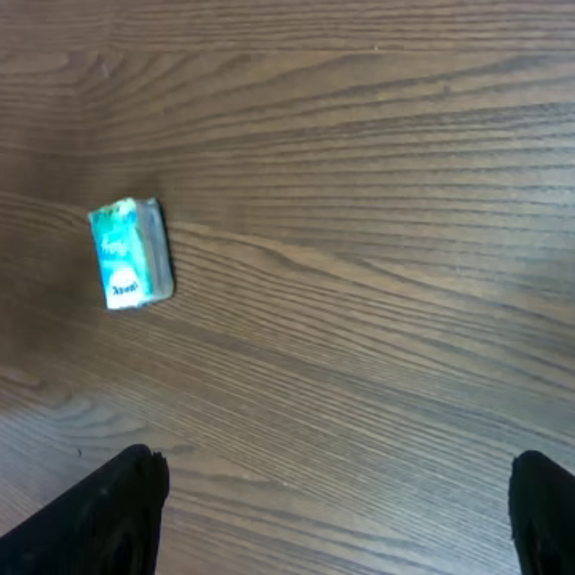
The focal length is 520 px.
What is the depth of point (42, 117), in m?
0.440
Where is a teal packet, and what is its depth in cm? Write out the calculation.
Location: (126, 226)
Edges: (122, 201), (143, 304)
Apparent span = √((143 − 122)² + (304 − 201)²) = 105 px
Real span ≈ 7.4 cm
Depth = focal length × real span ÷ apparent span = 520 × 7.4 ÷ 105 = 36.6 cm
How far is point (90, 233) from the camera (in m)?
0.422
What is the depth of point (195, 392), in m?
0.383
